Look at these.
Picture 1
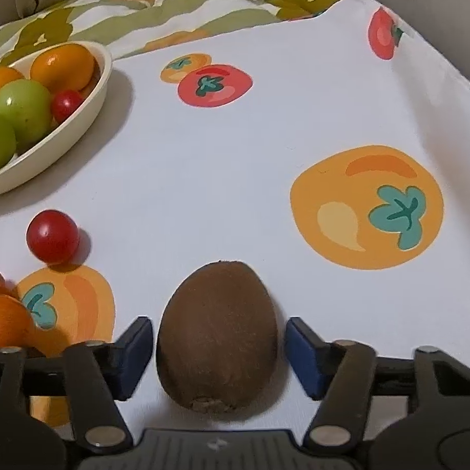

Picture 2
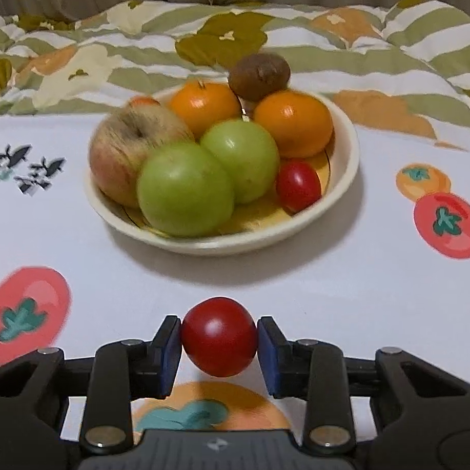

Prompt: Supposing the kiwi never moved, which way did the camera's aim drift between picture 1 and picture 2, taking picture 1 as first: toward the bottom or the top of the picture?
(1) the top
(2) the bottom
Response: 2

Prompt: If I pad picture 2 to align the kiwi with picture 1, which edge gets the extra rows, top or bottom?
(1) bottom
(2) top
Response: 2

